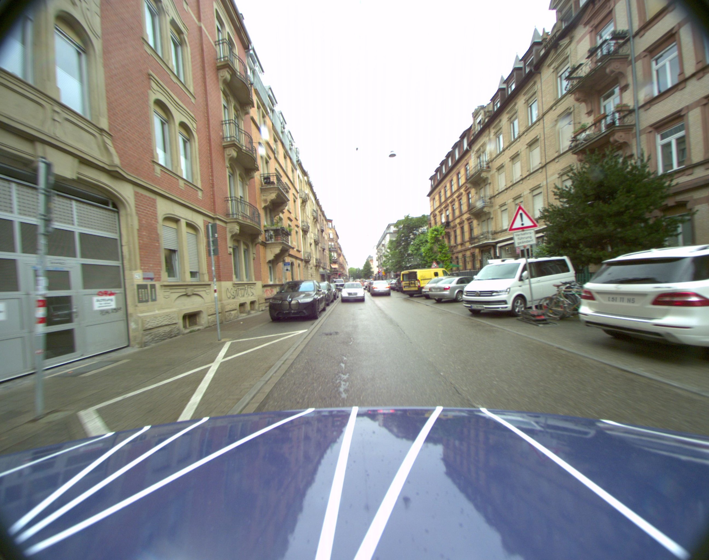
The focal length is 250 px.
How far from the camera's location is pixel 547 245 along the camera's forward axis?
45.2 feet

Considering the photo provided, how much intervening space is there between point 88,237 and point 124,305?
5.71 feet

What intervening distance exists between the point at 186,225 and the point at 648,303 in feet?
38.6

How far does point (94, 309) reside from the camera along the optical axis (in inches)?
223

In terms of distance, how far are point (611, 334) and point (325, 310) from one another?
427 inches

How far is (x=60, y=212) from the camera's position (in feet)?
16.8

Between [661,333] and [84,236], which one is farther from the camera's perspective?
[84,236]

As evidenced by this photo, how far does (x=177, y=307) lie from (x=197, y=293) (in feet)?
3.58

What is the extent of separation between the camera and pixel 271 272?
17615 millimetres

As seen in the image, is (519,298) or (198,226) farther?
(198,226)

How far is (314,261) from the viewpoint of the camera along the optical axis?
3469cm

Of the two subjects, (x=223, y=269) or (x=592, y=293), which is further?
(x=223, y=269)

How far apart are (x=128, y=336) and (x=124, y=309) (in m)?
0.68

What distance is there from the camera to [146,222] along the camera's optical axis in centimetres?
701

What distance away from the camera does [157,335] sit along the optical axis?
692 cm

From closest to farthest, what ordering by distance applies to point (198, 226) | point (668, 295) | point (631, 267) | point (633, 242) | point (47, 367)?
point (668, 295), point (631, 267), point (47, 367), point (198, 226), point (633, 242)

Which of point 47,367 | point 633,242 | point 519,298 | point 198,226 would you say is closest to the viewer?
point 47,367

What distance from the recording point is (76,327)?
6.45m

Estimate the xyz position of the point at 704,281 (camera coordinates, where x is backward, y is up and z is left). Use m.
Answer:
(-3.53, 0.02, -4.94)

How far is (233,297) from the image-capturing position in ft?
37.3

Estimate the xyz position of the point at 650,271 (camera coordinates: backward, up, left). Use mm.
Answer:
(-4030, 185, -4763)

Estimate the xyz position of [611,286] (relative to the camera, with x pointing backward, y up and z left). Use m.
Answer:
(-4.53, -0.06, -4.65)

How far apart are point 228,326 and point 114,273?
4557 mm
